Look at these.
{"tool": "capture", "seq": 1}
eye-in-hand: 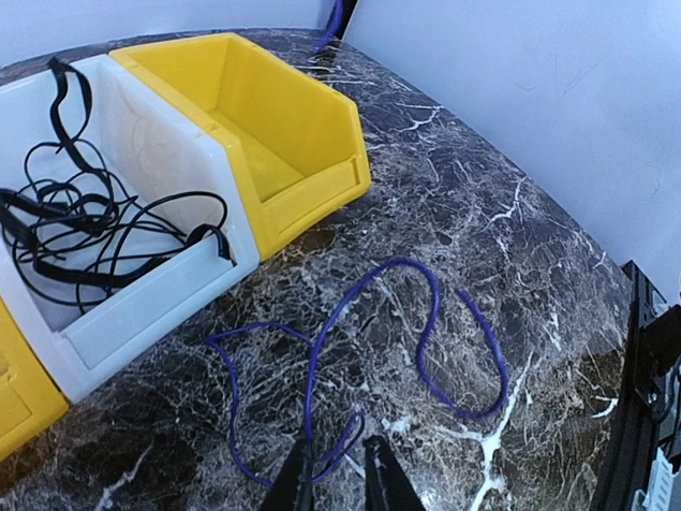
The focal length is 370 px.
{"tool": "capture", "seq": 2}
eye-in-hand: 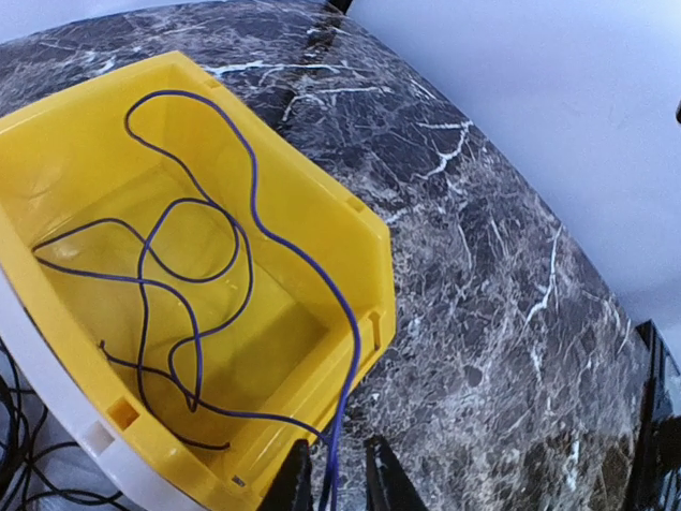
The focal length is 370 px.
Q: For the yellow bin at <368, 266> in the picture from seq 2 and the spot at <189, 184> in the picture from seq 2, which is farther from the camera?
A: spot at <189, 184> in the picture from seq 2
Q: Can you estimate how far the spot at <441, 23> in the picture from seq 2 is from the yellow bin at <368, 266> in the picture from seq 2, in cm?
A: 48.0
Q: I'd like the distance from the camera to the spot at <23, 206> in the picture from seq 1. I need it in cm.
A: 12.7
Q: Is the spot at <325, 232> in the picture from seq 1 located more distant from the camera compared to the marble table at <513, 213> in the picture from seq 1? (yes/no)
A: no
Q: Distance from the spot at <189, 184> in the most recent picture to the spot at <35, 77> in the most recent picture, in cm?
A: 18.1
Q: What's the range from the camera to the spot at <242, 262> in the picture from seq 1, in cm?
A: 18.6
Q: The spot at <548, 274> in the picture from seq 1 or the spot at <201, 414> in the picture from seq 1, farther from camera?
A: spot at <548, 274> in the picture from seq 1
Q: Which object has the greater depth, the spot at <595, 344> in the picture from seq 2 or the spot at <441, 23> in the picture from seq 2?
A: spot at <441, 23> in the picture from seq 2
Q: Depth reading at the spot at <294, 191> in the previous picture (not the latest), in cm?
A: 21.8
